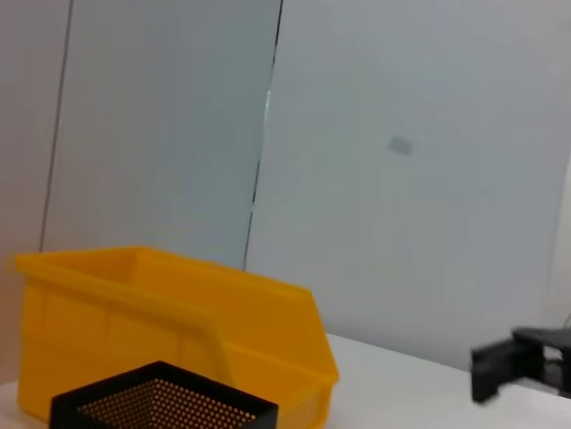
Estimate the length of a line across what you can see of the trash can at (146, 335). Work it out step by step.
Actual size ≈ 23.2 cm
Endpoints: (22, 332), (328, 340)
Size in pixels = √((328 − 22)² + (340 − 332)²) = 306 px
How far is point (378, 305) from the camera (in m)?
0.855
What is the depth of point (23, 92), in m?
0.508
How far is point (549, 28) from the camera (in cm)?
78.8
